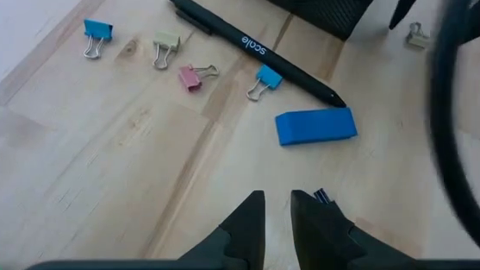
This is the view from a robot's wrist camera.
Q: How wide is the blue eraser near <326, 124> where the fingers would close on it? In inches, please.
A: 0.8
Q: If you stretched a string from the dark pen near <192, 12> straight to the blue eraser near <326, 124>, how long would it be? In inches, please.
A: 4.6
Q: Estimate the camera's range to the small blue clip near <269, 77>. In inches, please.
A: 7.2
Q: Please, the length of the blue eraser near <326, 124>? In inches, please.
A: 1.9
